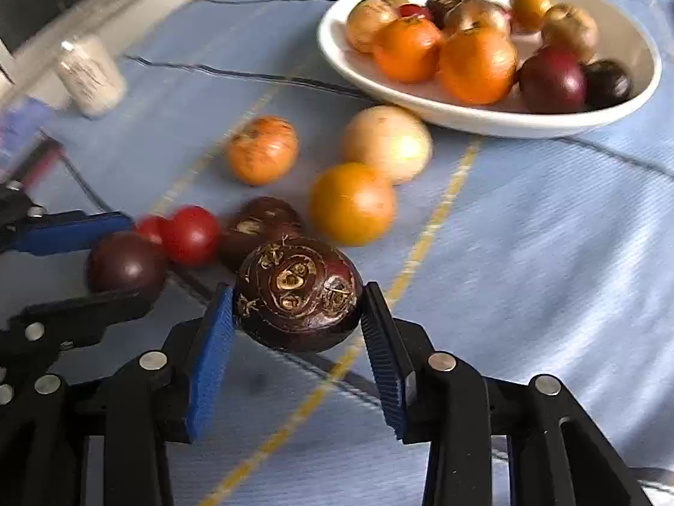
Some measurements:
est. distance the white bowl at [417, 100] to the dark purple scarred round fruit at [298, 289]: 11.3cm.
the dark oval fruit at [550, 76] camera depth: 15.1cm.
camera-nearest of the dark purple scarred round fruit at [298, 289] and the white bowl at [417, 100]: The dark purple scarred round fruit.
